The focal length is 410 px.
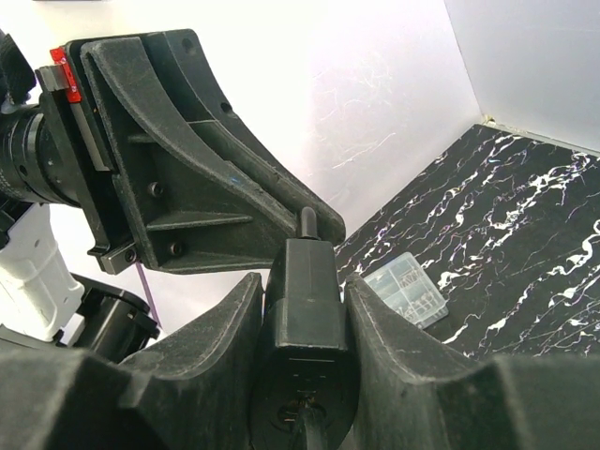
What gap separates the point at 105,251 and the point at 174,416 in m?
0.146

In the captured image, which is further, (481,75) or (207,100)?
(481,75)

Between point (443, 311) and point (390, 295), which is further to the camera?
point (390, 295)

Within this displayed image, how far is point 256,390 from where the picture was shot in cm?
10.4

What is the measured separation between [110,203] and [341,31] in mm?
690

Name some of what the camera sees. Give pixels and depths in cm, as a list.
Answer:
- black padlock (307, 282): 11.9 cm
- dark key (307, 427): 10.2 cm

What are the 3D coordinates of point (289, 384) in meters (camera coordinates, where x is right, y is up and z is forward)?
(-0.003, -0.041, 0.104)

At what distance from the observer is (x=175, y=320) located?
0.878 metres

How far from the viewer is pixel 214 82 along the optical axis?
0.617 ft

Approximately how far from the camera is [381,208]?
0.922 metres

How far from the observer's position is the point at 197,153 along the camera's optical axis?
6.43 inches

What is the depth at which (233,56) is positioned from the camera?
2.296ft

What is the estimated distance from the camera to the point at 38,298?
0.367 metres

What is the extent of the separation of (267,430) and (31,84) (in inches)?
7.85

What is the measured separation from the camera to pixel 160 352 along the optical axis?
3.05 inches

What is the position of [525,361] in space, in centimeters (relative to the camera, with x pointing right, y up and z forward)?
(1.9, -1.2, 3.4)

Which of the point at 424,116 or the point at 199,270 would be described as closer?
the point at 199,270

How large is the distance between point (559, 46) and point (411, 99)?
28.9cm
